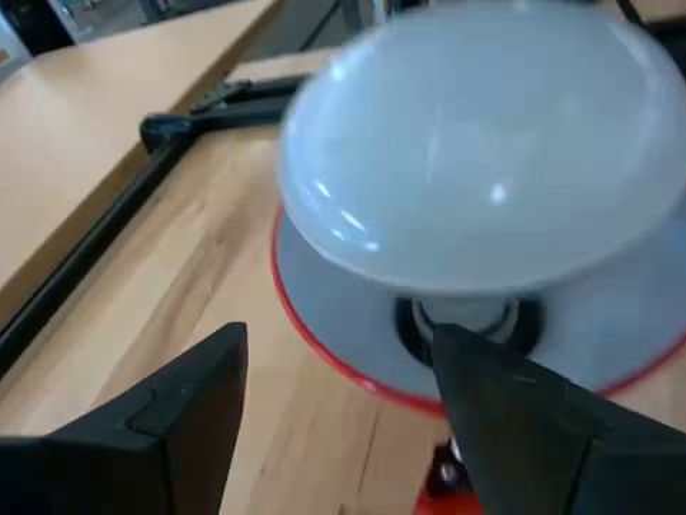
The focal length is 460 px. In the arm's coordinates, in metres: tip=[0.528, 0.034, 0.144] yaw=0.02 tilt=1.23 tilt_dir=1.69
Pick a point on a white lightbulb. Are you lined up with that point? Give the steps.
White lightbulb: pixel (488, 152)
Going straight down, the gripper lands: below the image
Error right in the image ≈ 0.041 m
Error up in the image ≈ 0.023 m
Image right, in the arm's axes = (cos(yaw), sin(yaw)) = (cos(0.02), sin(0.02)) = (1.000, 0.020)
Image up, in the arm's axes = (-sin(yaw), cos(yaw)) = (-0.020, 1.000)
Move = error right * image right + error up * image up = 0.041 * (1.000, 0.020) + 0.023 * (-0.020, 1.000) = (0.041, 0.024) m
New position = tip + move = (0.528, 0.034) + (0.041, 0.024) = (0.569, 0.058) m
Distance to move = sqrt(0.041^2 + 0.024^2) = 0.048 m
Lined up (within 0.02 m)? 0.048 >= 0.02, so no
